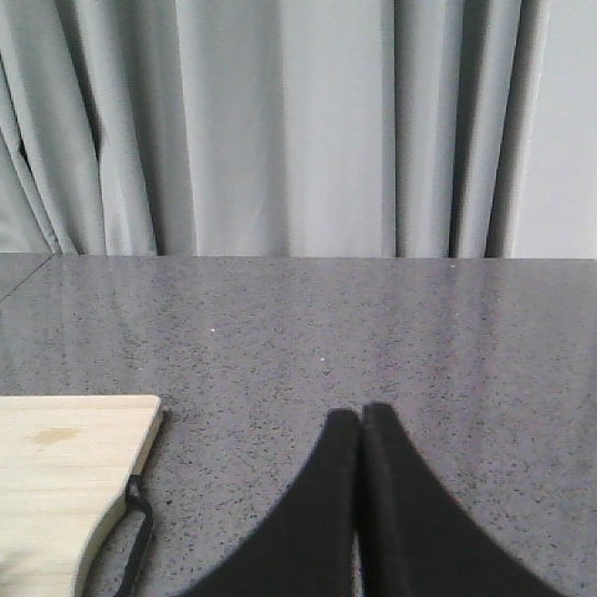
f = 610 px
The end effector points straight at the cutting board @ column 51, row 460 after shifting 7.7 in left and 6.6 in down.
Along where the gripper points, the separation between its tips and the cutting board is 8.9 in.
